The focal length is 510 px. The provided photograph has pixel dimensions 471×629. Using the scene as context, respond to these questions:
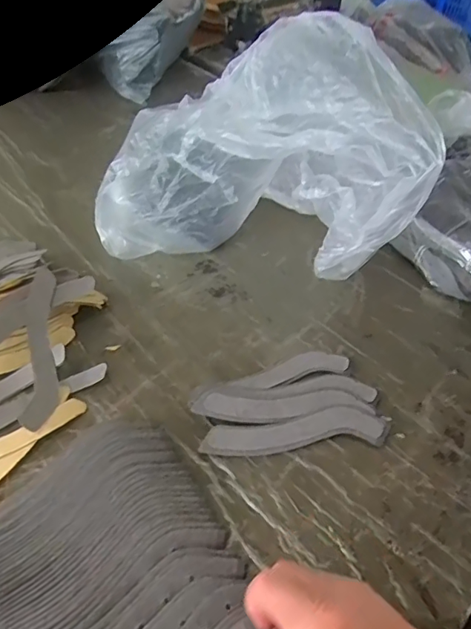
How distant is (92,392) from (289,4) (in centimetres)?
96.6

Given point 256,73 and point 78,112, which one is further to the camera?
point 78,112

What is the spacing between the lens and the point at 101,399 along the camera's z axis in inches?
17.93

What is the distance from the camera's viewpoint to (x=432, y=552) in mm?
381

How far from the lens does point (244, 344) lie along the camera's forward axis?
506 mm

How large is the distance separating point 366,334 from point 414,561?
21.5 cm

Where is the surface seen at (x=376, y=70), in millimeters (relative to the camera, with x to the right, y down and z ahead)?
(127, -220, 455)

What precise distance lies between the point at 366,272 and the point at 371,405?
192 mm

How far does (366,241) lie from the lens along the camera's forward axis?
1.666 ft

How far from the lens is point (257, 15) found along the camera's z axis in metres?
0.924

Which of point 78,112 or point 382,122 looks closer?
point 382,122

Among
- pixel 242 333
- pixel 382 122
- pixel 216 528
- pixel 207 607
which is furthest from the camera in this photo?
pixel 242 333

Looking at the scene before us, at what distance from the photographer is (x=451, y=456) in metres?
0.435

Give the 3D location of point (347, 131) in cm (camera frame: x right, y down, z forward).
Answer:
(10.7, -17.4, 48.0)

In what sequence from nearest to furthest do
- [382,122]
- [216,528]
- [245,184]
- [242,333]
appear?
1. [216,528]
2. [382,122]
3. [242,333]
4. [245,184]

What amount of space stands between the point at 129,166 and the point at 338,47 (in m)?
0.274

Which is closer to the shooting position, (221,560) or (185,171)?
(221,560)

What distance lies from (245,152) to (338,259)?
0.149m

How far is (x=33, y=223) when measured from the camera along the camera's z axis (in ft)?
2.008

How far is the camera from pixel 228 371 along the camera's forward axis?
1.588 feet

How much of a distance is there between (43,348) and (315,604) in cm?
30.1

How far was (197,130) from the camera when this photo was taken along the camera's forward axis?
1.762 feet

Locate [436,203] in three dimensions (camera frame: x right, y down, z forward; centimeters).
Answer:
(22.8, -12.6, 57.2)
